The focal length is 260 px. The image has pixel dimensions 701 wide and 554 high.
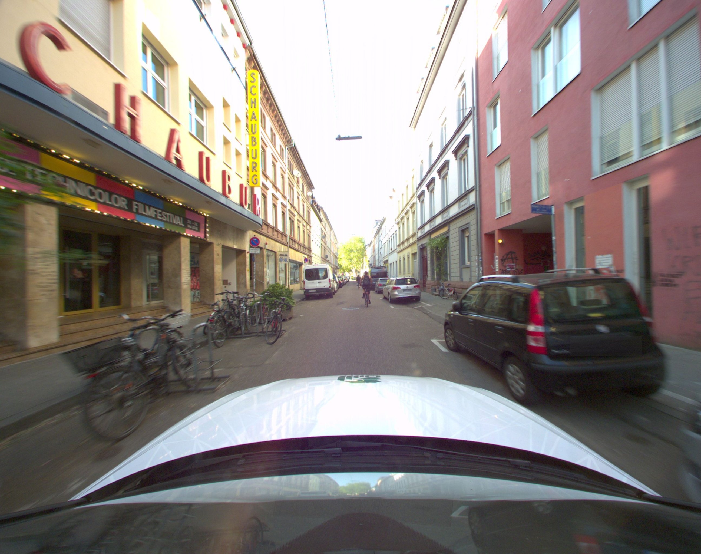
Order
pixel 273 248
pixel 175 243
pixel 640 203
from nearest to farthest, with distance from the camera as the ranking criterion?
pixel 640 203 < pixel 175 243 < pixel 273 248

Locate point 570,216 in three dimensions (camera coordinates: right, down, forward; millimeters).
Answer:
(5882, -1593, 7163)

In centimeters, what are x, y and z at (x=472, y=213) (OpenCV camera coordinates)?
(566, -296, 1271)

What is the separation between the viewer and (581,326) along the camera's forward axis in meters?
2.91

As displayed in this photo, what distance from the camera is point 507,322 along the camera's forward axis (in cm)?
338

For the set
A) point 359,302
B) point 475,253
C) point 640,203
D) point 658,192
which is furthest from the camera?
point 359,302

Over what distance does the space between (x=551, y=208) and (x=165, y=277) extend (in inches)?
487

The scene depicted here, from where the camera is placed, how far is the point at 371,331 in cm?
721

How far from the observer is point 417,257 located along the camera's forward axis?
23443 mm

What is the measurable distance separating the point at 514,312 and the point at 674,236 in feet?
13.8

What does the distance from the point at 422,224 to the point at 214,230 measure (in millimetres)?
15565

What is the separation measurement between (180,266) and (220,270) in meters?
2.68

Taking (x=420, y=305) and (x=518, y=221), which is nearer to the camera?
(x=518, y=221)

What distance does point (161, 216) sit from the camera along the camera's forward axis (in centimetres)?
813

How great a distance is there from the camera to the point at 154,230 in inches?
321

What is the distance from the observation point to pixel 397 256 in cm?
3502

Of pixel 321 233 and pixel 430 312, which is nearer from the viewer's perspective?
pixel 430 312

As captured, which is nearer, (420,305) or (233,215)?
(233,215)

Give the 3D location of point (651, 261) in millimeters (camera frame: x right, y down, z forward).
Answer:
(5742, -271, 5094)

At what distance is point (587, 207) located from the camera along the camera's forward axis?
21.1 ft

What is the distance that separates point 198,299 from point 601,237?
49.8ft

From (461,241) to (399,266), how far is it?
63.7ft

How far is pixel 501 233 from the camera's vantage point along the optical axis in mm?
10482
